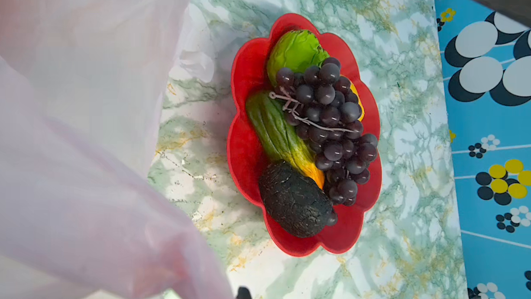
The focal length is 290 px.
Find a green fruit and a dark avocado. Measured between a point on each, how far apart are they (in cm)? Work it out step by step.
Green fruit: pixel (299, 52), depth ≈ 30.4 cm
Dark avocado: pixel (299, 205), depth ≈ 28.1 cm
Gap across the image ≈ 14.4 cm
Depth gap = 30.4 - 28.1 = 2.3 cm
Total distance = sqrt(gap across the image^2 + depth gap^2) = sqrt(14.4^2 + 2.3^2) = 14.6 cm
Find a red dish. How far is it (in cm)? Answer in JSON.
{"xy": [336, 238], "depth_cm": 33.2}
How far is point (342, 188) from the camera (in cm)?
30.2
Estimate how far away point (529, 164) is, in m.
0.58
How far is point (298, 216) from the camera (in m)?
0.28
